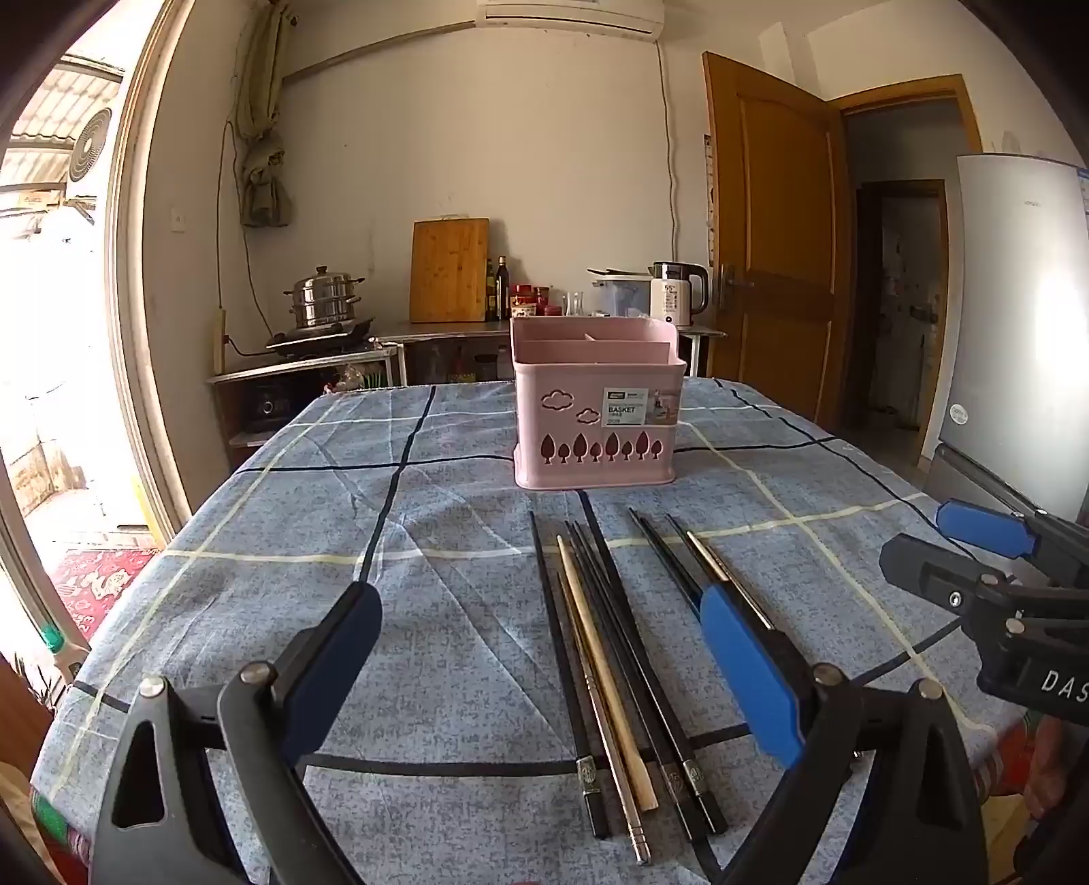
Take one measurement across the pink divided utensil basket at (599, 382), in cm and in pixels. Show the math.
Real span ≈ 14.0 cm
Edges: (517, 403), (679, 400)
Apparent span = sqrt((679 - 517)^2 + (403 - 400)^2) = 162 px
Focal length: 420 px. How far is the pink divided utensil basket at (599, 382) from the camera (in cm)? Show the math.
Depth = focal length * real span / apparent span = 420 * 14.0 / 162 = 36.3 cm
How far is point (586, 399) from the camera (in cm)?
34.0
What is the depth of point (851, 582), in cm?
22.8
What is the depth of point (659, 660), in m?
0.196
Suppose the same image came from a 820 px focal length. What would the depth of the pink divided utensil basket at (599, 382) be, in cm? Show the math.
Depth = focal length * real span / apparent span = 820 * 14.0 / 162 = 70.9 cm
